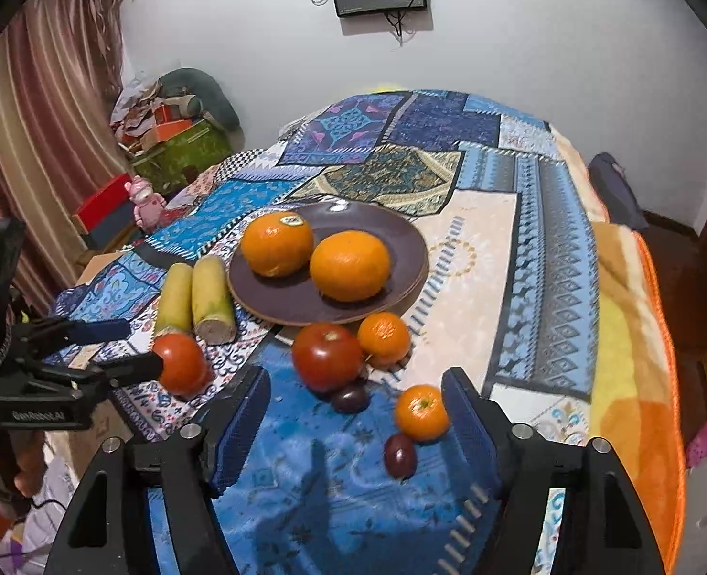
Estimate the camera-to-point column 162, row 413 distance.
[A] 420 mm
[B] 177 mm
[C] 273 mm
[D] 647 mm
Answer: B
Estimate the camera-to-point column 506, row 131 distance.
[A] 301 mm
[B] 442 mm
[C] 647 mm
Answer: B
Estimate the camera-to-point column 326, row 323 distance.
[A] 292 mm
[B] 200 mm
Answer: B
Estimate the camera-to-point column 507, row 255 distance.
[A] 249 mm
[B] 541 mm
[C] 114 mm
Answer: A
